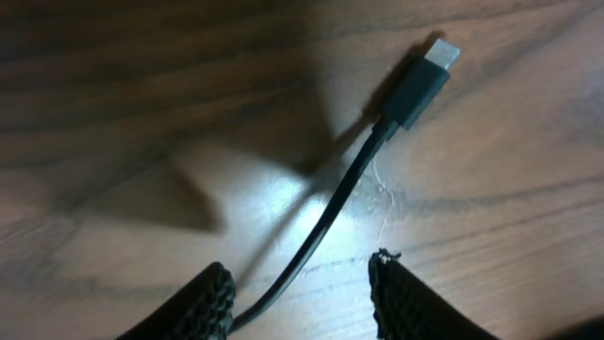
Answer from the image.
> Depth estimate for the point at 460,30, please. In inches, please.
3.7 inches
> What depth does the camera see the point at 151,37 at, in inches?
3.1 inches
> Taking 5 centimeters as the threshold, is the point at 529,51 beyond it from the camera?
yep
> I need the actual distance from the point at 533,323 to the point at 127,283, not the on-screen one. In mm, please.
222 millimeters
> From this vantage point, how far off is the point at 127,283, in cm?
11.1 centimeters
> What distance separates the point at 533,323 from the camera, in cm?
18.3 centimeters
